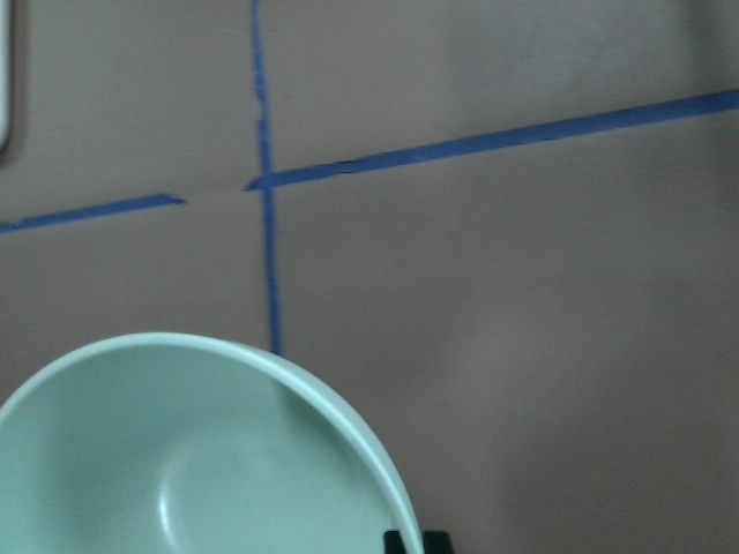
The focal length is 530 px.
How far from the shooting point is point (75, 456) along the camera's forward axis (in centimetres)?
19.1

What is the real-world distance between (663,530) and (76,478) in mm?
279

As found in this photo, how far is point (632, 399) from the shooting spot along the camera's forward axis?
28.6 cm

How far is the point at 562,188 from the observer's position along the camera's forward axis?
303mm

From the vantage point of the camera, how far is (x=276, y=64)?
37.8 centimetres

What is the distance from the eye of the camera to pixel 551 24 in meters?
0.308

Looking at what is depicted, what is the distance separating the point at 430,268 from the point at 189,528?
0.194m

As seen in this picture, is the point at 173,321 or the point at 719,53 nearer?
the point at 719,53

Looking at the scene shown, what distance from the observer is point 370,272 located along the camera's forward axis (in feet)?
1.132

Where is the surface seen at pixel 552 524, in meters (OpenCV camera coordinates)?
(0.101, 0.139, 0.298)

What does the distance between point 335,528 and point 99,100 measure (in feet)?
1.325

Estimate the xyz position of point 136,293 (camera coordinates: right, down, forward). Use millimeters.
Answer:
(-184, 14, 419)

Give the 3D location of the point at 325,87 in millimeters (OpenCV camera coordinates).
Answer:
(-31, -128, 362)

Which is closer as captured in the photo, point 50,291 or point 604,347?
point 604,347

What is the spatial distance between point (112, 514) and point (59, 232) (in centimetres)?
33.1

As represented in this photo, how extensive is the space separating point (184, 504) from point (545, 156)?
0.253 metres

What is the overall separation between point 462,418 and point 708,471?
0.128m

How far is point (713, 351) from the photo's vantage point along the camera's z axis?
0.272 m

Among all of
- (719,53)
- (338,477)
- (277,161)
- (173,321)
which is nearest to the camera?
(338,477)

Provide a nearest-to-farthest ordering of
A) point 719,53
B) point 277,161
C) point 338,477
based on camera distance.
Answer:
1. point 338,477
2. point 719,53
3. point 277,161

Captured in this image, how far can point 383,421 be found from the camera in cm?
33.7

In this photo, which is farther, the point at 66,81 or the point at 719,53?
the point at 66,81

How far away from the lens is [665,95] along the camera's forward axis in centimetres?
28.5
